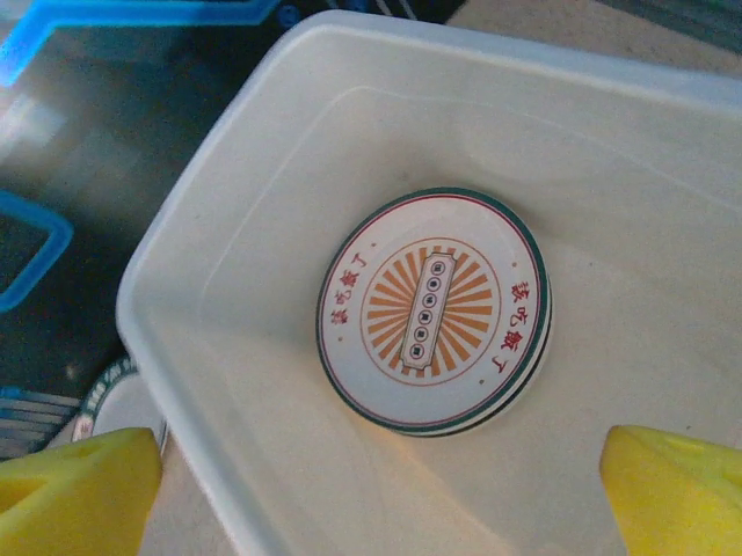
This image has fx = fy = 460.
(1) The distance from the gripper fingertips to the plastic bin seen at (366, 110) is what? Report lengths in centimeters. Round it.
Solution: 26 centimeters
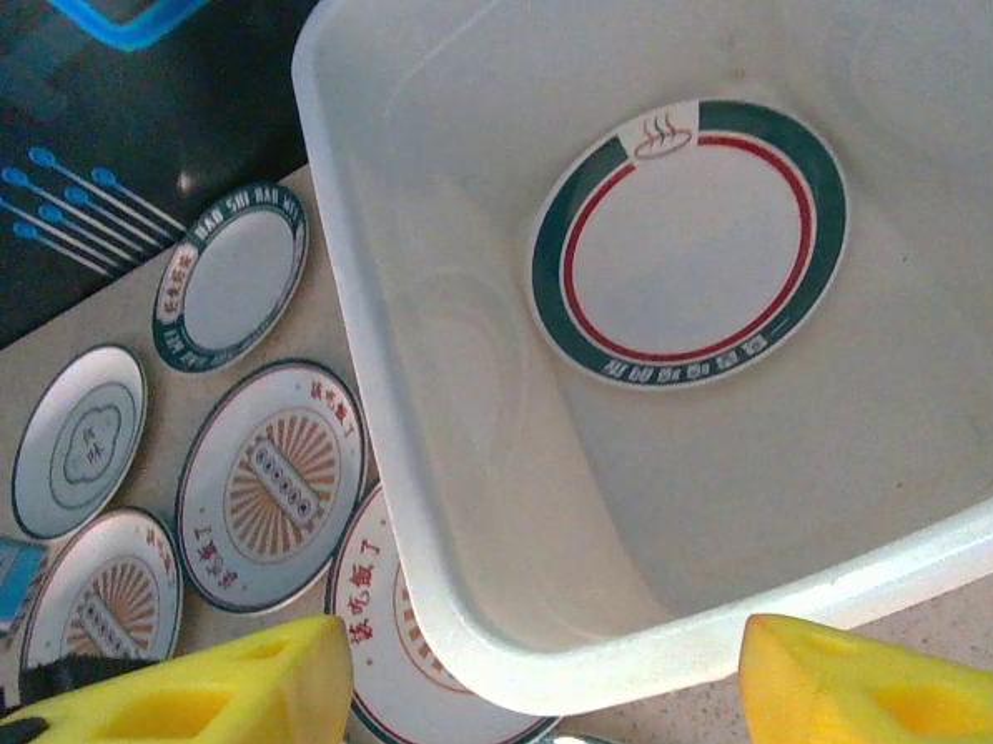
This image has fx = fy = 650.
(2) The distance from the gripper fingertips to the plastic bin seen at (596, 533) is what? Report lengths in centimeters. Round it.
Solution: 24 centimeters
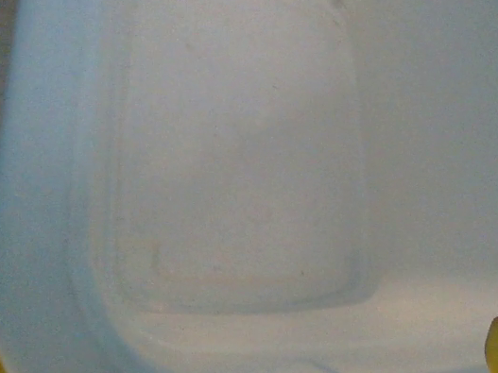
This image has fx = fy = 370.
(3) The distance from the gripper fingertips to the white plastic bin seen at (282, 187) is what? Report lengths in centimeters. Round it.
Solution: 20 centimeters
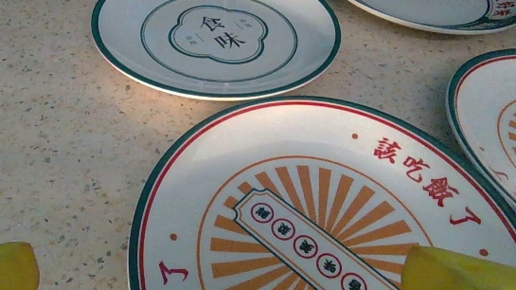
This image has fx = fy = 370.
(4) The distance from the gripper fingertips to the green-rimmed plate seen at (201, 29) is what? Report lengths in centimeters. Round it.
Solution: 22 centimeters
